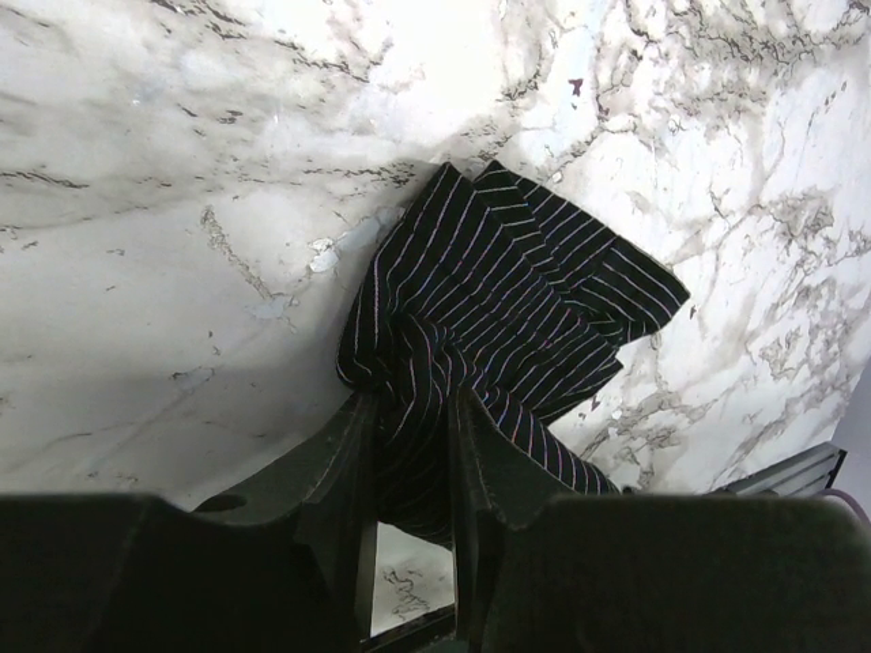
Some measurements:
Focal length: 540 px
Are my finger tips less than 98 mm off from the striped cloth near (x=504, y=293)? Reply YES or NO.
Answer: YES
